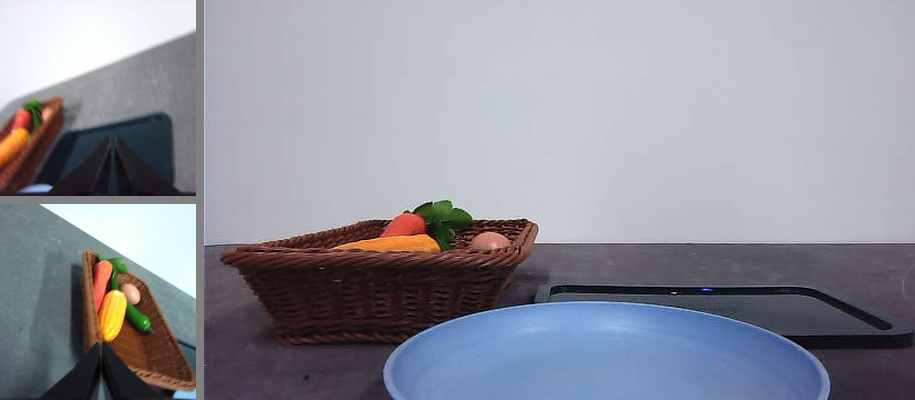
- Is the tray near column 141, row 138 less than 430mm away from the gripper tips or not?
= yep
